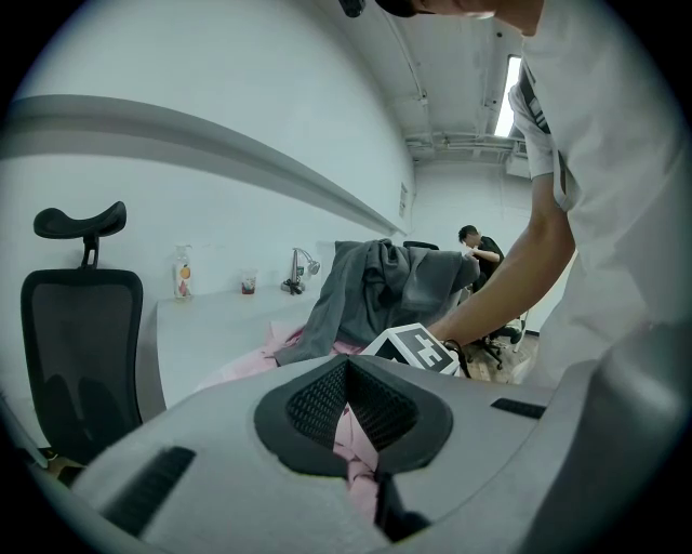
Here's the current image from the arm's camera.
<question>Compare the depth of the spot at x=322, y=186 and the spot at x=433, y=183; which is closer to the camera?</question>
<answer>the spot at x=322, y=186</answer>
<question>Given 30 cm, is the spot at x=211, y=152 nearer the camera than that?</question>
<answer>no</answer>
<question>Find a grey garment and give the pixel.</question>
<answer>x=372, y=287</answer>
